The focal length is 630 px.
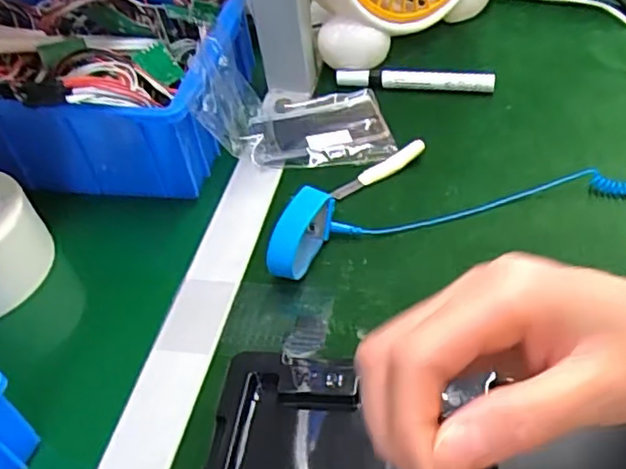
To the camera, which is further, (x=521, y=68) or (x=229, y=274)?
(x=521, y=68)

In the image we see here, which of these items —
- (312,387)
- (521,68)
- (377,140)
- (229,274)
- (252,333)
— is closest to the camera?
(312,387)

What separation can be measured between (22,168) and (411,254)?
314 millimetres

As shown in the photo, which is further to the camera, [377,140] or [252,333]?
[377,140]

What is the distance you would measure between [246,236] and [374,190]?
0.105 metres

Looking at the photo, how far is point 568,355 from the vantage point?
19.1 centimetres

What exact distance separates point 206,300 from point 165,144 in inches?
4.72

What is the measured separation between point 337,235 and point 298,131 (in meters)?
0.128

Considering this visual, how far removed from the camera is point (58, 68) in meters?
0.513

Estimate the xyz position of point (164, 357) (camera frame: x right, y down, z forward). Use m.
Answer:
(-0.092, 0.077, 0.399)

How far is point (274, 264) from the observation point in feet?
1.378

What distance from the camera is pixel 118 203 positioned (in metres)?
0.516

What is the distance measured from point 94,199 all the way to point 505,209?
31.8cm

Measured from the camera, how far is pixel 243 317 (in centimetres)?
41.6

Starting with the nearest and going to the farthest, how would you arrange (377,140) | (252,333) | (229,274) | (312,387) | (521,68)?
(312,387), (252,333), (229,274), (377,140), (521,68)

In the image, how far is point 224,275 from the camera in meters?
0.443

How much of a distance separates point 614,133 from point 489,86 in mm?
117

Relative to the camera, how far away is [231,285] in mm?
437

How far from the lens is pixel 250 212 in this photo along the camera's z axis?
0.482 m

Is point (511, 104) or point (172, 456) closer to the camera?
point (172, 456)

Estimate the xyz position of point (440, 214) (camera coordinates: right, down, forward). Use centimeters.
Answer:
(9.3, -1.4, 45.6)

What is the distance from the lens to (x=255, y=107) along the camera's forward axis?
545 mm

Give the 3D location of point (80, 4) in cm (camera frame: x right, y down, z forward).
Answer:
(-18.3, -18.1, 53.8)
